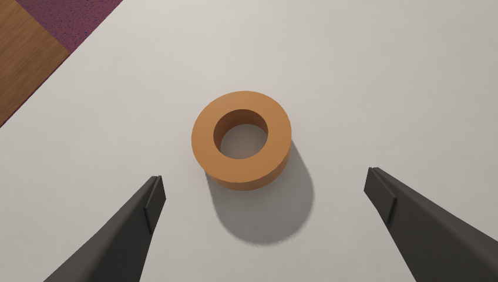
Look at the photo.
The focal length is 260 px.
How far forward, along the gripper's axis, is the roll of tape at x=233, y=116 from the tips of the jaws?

2 inches.

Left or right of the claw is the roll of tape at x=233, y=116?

Left.

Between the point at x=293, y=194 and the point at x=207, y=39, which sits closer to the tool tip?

The point at x=293, y=194.

